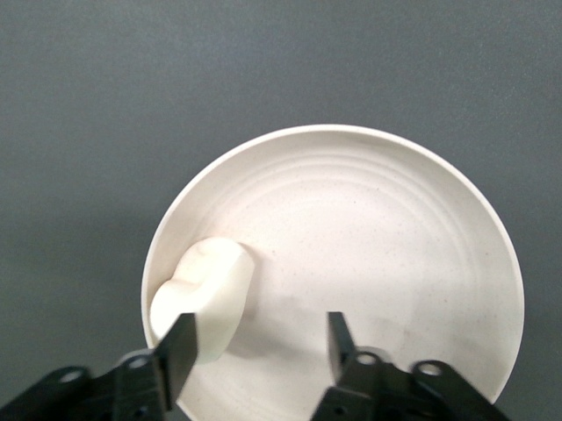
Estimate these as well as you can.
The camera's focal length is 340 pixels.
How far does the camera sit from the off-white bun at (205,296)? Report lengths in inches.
6.6
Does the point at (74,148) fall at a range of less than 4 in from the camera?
No
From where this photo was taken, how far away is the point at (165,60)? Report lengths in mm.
191
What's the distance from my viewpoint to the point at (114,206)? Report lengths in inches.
8.1
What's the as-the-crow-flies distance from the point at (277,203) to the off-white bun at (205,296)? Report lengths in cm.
6.5
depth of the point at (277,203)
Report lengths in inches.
7.6
